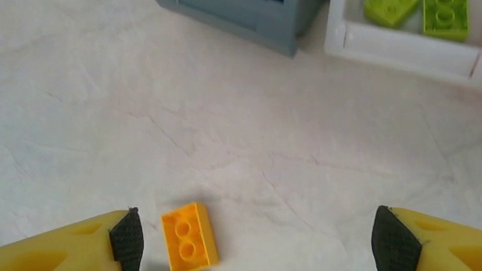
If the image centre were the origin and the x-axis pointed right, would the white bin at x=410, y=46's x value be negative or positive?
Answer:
Positive
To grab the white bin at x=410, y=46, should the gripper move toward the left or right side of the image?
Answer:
Right
